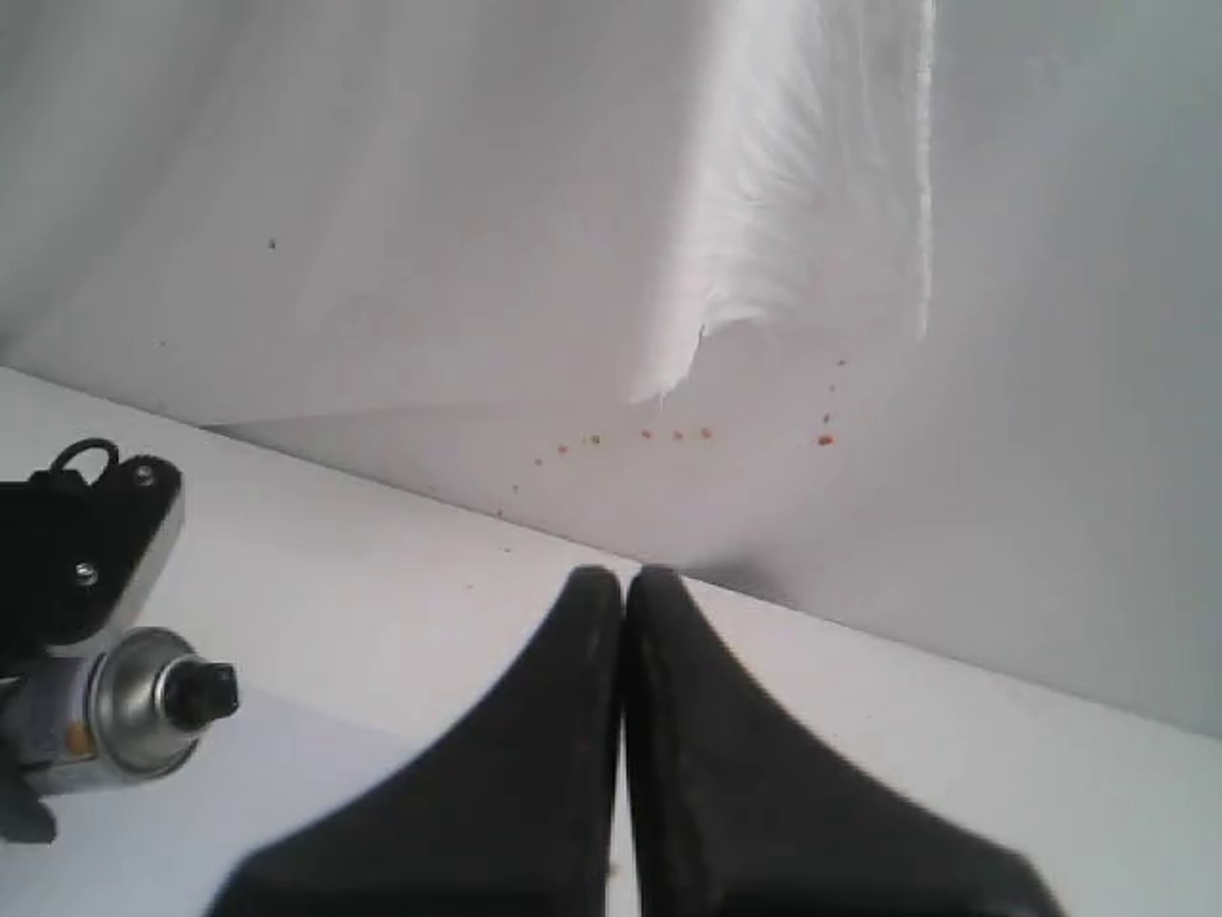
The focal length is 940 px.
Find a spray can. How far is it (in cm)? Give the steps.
Location: (117, 717)
Edge pixels: (100, 654), (142, 779)
Size in the image = √((142 - 100)² + (779 - 654)²) = 132 px
True size ≈ 4.7 cm
Distance from the camera = focal length · true size / size in the image = 940 · 4.7 / 132 = 33.5 cm
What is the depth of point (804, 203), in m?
0.535
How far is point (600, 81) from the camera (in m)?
0.536
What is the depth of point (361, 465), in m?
0.748
